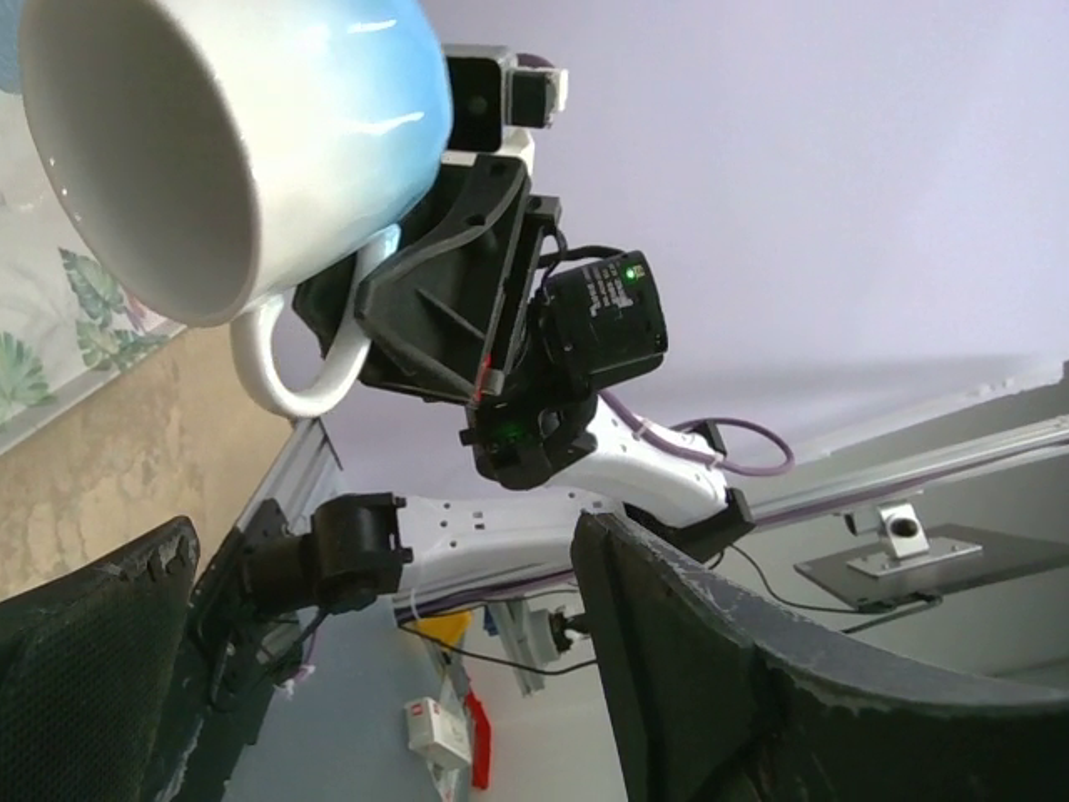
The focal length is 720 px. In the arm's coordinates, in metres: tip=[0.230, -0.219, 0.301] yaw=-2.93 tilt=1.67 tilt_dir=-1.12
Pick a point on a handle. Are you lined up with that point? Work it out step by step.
Handle: at (341, 366)
Going straight down, the gripper lands: left of the image
Offset right in the image ≈ 0.001 m
Offset up in the image ≈ 0.086 m
Image right, in the arm's axes = (cos(yaw), sin(yaw)) = (cos(-2.93), sin(-2.93)) = (-0.978, -0.210)
Image up, in the arm's axes = (-sin(yaw), cos(yaw)) = (0.210, -0.978)
Move = offset right × image right + offset up × image up = 0.001 × (-0.978, -0.210) + 0.086 × (0.210, -0.978) = (0.017, -0.084) m
Target = tip + move = (0.230, -0.219) + (0.017, -0.084) = (0.247, -0.303) m
Distance to move = √(0.017² + (-0.084)²) = 0.086 m
Lined up (within 0.02 m)? 0.086 ≥ 0.02, so no
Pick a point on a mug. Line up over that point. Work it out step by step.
Mug: at (243, 121)
Going straight down, the gripper lands: left of the image
Offset right in the image ≈ -0.078 m (measured in the arm's xy plane; from this camera angle, the point appears right of the landing spot)
Offset up in the image ≈ 0.047 m
Image right, in the arm's axes = (cos(yaw), sin(yaw)) = (cos(-2.93), sin(-2.93)) = (-0.978, -0.210)
Image up, in the arm's axes = (-sin(yaw), cos(yaw)) = (0.210, -0.978)
Move = offset right × image right + offset up × image up = -0.078 × (-0.978, -0.210) + 0.047 × (0.210, -0.978) = (0.086, -0.030) m
Target = tip + move = (0.230, -0.219) + (0.086, -0.030) = (0.316, -0.249) m
Distance to move = √(0.086² + (-0.030)²) = 0.091 m
Already lined up (within 0.02 m)? 0.091 ≥ 0.02, so no
